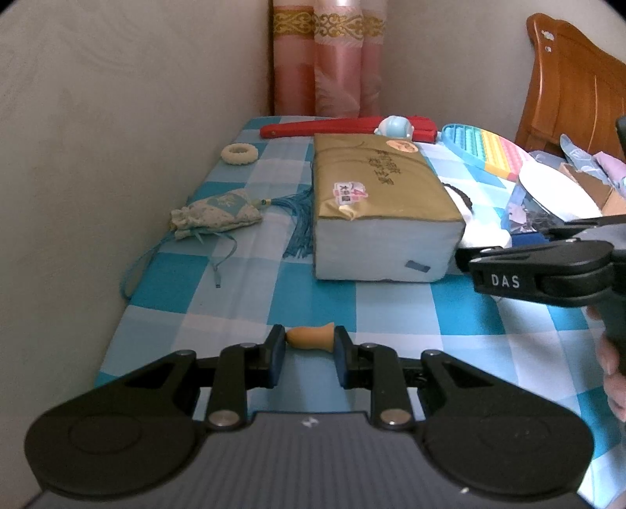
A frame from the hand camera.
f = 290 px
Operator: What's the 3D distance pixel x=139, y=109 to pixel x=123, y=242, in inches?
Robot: 3.9 inches
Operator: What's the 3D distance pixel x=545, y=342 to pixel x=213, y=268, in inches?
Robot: 10.0 inches
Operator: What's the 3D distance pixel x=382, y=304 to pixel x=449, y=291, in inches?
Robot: 2.1 inches
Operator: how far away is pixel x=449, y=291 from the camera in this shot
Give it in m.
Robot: 0.194 meters
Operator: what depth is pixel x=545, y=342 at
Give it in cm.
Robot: 15.7 centimeters
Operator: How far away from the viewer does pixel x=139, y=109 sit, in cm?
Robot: 16.5 centimeters
